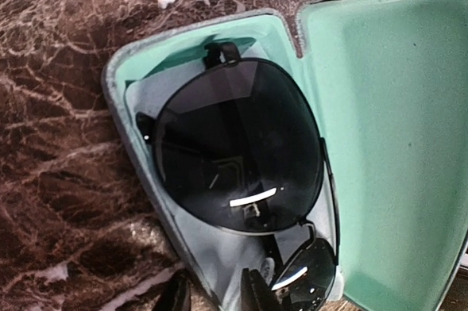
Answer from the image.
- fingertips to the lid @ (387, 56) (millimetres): 104
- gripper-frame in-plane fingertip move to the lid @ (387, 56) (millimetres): right 62, up 81
